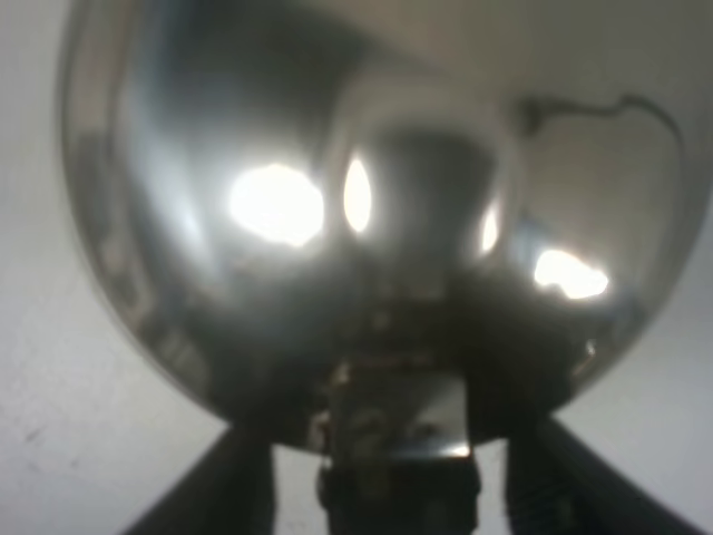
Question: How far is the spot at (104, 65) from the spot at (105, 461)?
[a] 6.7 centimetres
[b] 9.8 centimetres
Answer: [b] 9.8 centimetres

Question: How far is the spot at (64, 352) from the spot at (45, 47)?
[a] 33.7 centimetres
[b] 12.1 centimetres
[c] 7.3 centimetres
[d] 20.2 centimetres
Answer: [c] 7.3 centimetres

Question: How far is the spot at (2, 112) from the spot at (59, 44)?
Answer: 2.1 centimetres

